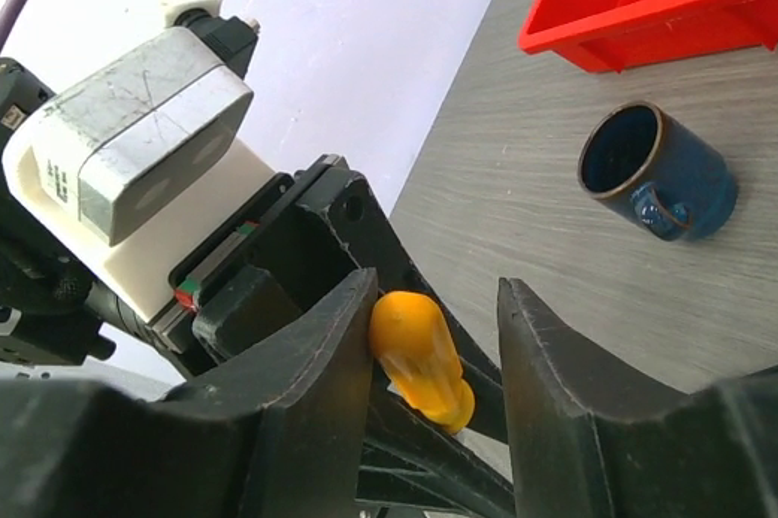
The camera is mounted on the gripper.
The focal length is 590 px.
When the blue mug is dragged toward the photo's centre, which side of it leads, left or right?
Left.
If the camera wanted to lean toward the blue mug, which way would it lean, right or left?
Right.
